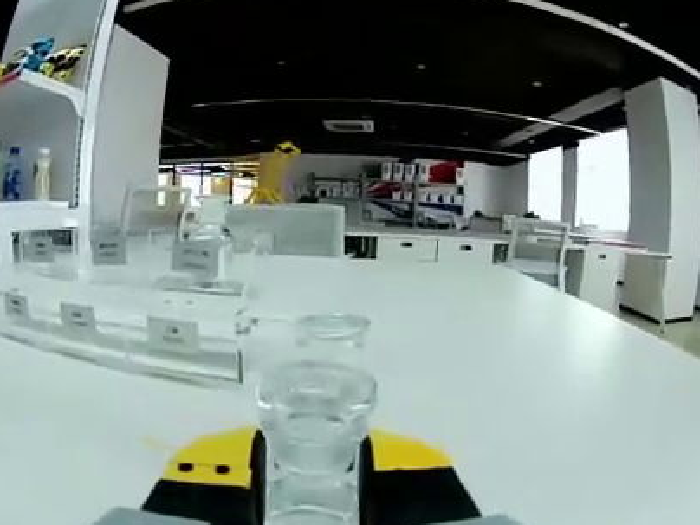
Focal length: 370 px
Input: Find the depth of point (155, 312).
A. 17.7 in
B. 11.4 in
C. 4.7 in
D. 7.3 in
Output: B. 11.4 in
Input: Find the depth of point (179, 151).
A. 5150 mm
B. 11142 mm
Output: A. 5150 mm
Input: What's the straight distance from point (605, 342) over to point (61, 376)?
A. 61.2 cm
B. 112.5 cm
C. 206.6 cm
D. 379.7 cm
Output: A. 61.2 cm
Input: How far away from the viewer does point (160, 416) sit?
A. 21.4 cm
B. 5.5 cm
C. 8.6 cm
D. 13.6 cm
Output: A. 21.4 cm
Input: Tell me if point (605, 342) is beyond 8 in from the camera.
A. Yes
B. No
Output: A. Yes
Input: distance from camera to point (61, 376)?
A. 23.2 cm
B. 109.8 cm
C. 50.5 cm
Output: A. 23.2 cm
